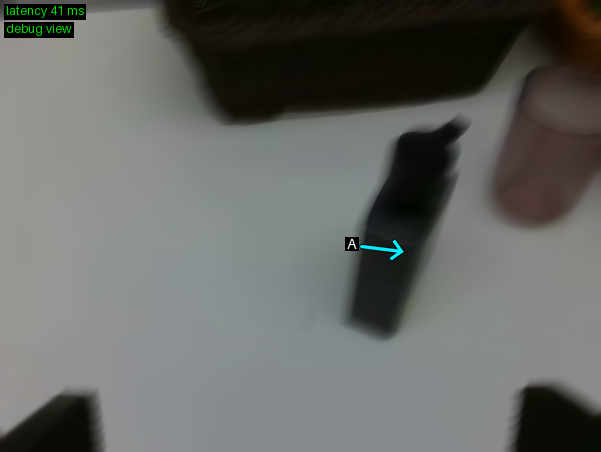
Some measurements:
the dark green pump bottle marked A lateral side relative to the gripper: Right
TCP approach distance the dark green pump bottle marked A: 20.3 cm
